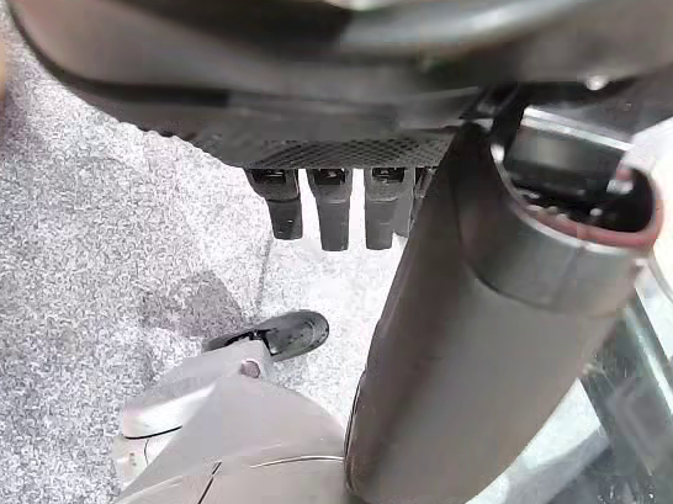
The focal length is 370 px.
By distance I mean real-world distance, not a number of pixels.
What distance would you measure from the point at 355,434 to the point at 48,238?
0.597 m

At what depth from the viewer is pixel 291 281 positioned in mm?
580

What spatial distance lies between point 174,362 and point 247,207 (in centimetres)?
24.8

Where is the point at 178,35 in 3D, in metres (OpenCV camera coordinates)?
(-0.018, -0.024, 0.044)

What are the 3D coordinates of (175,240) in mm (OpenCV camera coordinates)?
(-234, -15, 560)

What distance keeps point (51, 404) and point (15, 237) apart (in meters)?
0.229

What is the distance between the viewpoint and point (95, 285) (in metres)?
0.532

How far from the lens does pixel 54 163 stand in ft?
1.810

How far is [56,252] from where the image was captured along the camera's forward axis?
531 millimetres

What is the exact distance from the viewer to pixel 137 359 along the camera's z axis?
1.713ft

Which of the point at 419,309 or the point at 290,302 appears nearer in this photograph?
the point at 419,309

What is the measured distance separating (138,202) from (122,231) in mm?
46

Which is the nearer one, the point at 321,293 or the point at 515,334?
the point at 515,334

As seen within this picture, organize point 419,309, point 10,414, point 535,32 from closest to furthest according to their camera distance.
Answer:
point 535,32 → point 419,309 → point 10,414

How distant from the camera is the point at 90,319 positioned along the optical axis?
0.523 m

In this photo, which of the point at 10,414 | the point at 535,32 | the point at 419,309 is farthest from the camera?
the point at 10,414

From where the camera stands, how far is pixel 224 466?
0.166 m

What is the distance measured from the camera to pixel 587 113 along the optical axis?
0.152 ft

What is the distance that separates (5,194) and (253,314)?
36.7 centimetres

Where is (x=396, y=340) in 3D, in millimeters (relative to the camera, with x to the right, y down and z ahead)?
(11, 16, 66)

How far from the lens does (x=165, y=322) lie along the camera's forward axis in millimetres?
537

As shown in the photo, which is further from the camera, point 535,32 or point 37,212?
point 37,212

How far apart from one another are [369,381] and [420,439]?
0.016m
